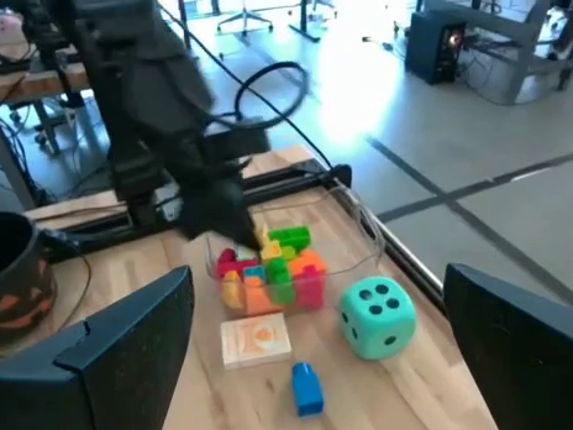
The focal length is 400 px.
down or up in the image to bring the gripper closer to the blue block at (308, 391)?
down
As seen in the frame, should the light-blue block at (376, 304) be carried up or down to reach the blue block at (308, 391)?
down
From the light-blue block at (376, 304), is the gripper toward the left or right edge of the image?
left
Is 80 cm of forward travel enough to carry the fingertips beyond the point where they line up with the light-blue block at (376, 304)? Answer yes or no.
yes
